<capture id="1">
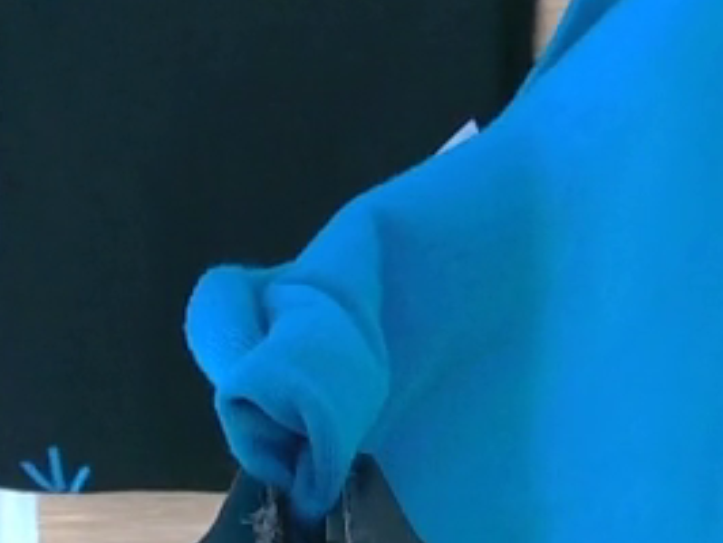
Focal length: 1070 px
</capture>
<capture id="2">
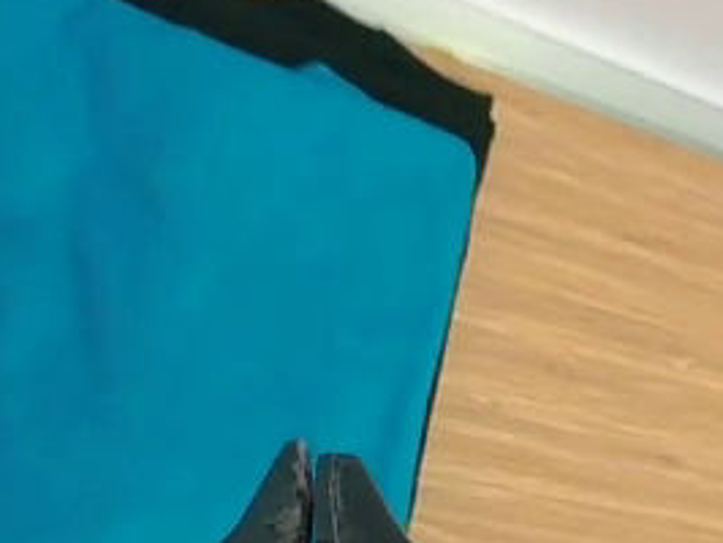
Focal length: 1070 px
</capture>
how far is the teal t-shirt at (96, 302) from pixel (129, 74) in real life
7.7cm
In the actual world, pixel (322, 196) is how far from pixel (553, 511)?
16.4cm
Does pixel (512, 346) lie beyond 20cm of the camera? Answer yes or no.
Yes
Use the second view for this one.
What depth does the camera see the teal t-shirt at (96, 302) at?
33.7cm
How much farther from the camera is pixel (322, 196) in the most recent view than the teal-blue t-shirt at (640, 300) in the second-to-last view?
15.9cm
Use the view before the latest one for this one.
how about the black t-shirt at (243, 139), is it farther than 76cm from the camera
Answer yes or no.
No
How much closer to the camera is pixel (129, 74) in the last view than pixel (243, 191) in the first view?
8.5cm
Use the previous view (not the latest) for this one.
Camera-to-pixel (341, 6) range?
42.1cm
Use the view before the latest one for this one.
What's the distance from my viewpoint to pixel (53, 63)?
47.9cm
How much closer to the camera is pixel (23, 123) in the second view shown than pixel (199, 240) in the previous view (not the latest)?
11.6cm
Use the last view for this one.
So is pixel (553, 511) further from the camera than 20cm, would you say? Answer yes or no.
Yes
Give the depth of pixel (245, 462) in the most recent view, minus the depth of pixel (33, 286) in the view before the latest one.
-13.0cm
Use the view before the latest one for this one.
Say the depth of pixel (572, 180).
21.1cm
